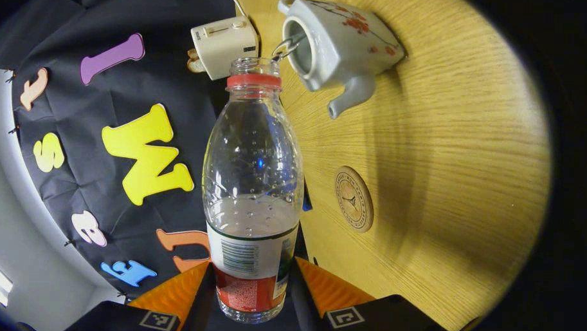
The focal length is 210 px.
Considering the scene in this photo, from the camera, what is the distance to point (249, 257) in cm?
8.7

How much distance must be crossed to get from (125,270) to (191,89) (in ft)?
3.424

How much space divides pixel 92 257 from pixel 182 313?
4.164 ft

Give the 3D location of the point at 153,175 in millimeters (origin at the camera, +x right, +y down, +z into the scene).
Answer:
(-459, 32, 562)

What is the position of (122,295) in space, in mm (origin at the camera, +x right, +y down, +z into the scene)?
(-1020, 937, 682)

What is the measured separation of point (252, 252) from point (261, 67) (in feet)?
0.335

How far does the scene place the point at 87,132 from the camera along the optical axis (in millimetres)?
471

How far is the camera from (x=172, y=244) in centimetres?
64.0

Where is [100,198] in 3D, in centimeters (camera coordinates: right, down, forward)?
(-76.9, 14.3, 54.4)

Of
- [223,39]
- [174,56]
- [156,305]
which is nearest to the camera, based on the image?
[156,305]

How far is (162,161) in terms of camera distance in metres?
0.559

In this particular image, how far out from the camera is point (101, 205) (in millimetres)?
552

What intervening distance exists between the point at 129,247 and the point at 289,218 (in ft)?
3.151

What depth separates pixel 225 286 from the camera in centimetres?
9.6

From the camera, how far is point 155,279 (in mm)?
680

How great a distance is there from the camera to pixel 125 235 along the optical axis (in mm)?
605

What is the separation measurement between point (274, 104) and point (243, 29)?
0.406 meters

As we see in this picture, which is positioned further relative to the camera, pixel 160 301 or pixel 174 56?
pixel 174 56

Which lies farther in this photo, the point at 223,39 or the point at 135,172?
the point at 135,172

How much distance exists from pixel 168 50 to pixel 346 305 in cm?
76.6

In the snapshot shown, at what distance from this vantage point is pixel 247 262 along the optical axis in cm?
8.7

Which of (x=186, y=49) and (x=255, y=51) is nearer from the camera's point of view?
(x=255, y=51)

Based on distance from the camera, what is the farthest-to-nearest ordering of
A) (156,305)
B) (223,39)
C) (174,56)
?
1. (174,56)
2. (223,39)
3. (156,305)
